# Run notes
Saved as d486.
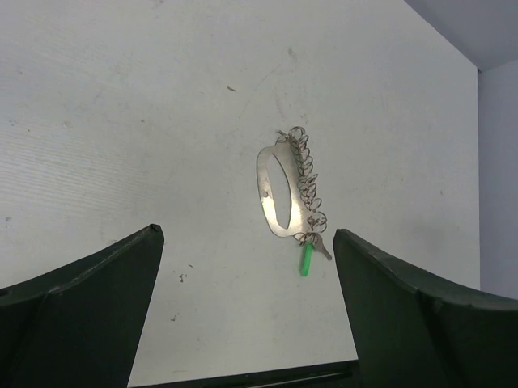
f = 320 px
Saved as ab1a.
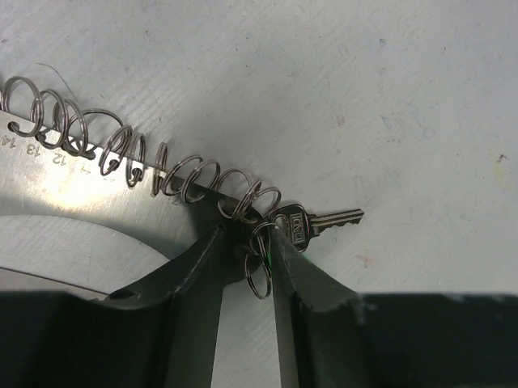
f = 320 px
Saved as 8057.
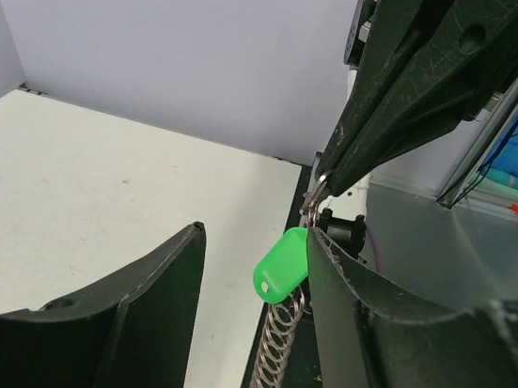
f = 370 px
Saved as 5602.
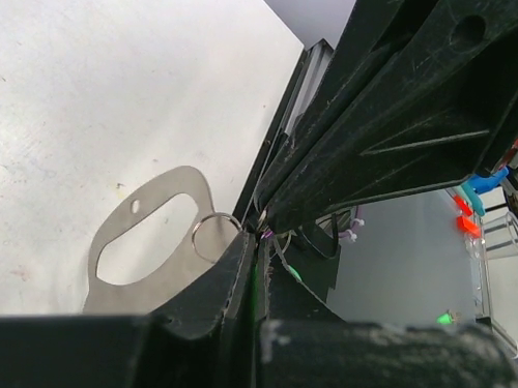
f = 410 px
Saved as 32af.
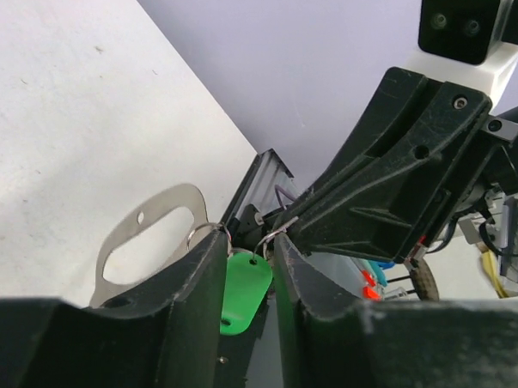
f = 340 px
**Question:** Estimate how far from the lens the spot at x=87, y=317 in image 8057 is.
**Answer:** Around 5.9 centimetres

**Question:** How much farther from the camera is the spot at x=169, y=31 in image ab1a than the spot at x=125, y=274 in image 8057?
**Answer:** 4.1 centimetres

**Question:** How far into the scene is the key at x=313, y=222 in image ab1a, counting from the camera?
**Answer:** Around 16.4 centimetres

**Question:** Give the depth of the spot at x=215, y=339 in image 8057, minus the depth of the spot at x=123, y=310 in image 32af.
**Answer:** 45.7 centimetres

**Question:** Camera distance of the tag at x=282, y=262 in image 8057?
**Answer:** Around 18.3 centimetres

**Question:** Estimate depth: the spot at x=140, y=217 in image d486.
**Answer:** Around 32.8 centimetres

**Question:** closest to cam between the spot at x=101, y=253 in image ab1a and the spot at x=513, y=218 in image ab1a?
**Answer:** The spot at x=101, y=253 in image ab1a

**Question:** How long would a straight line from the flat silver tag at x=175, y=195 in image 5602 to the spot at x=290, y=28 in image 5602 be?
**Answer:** Around 44.6 centimetres

